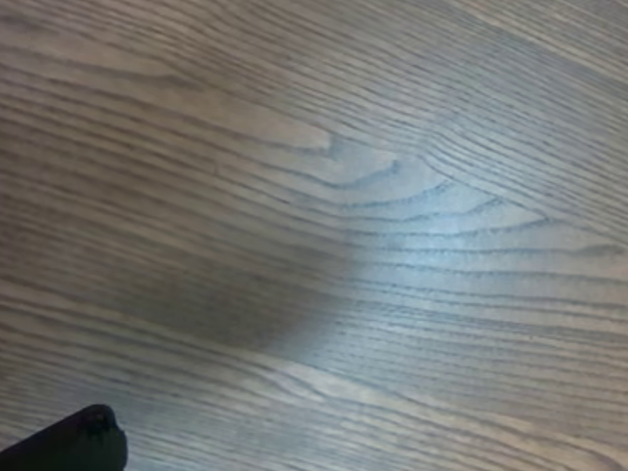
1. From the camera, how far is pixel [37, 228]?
Somewhere near 287 mm.
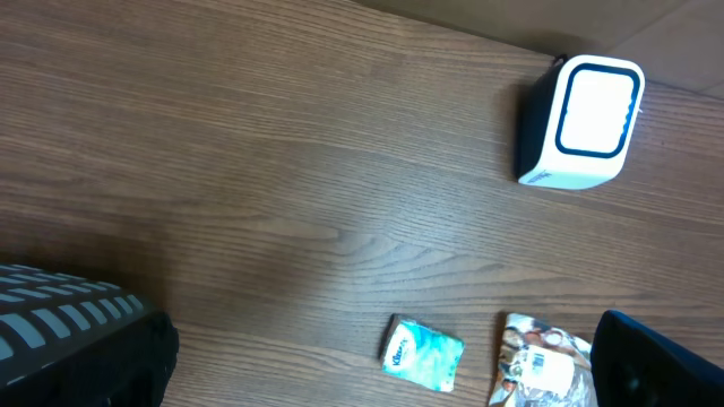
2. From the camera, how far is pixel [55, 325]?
Somewhere near 207 mm.
